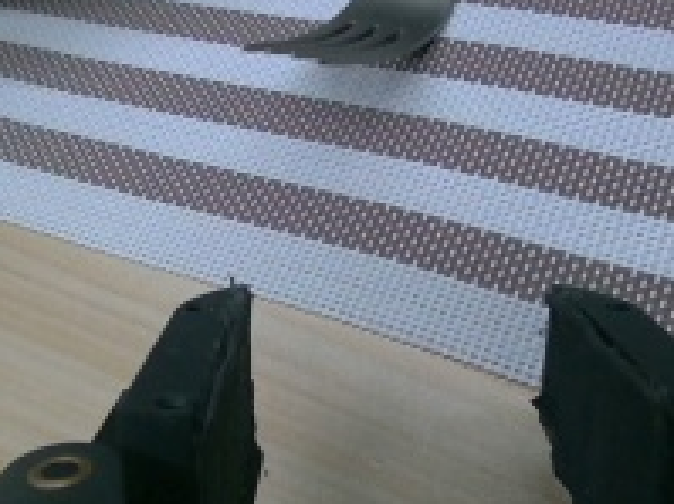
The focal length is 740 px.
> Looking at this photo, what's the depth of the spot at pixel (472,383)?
About 122 mm
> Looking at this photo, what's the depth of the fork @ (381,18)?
About 167 mm
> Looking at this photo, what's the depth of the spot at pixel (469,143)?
About 148 mm
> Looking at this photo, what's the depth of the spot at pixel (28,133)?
About 177 mm
